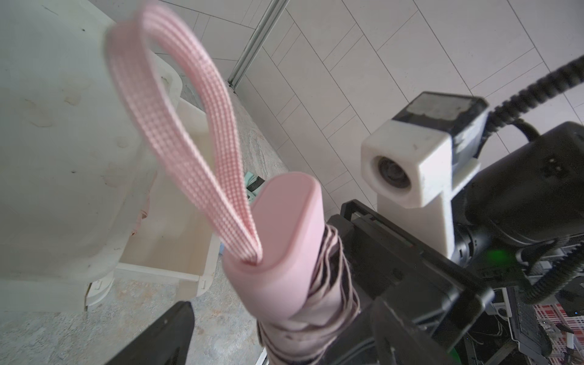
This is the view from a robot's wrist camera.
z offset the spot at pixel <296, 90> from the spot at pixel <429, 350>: 68.5 cm
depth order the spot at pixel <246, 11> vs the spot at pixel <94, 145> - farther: the spot at pixel <246, 11>
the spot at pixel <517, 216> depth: 14.6 cm
